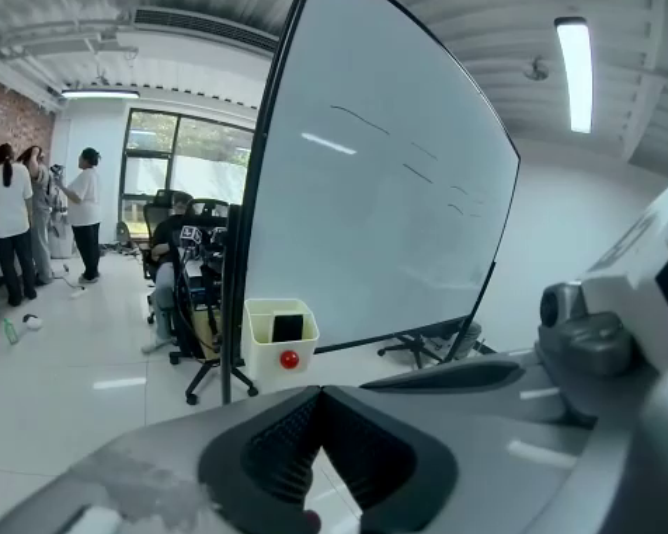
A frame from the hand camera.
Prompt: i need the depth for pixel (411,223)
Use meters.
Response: Approx. 0.495 m.

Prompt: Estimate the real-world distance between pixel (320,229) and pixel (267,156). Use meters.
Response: Approx. 0.157 m.

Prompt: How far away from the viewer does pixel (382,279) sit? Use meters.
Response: Approx. 0.512 m.

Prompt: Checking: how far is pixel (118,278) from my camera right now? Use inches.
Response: Approx. 66.1 in.

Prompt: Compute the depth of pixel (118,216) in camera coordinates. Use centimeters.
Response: Approx. 207.6 cm.

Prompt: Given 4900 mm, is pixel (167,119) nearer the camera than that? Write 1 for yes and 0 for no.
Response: 1

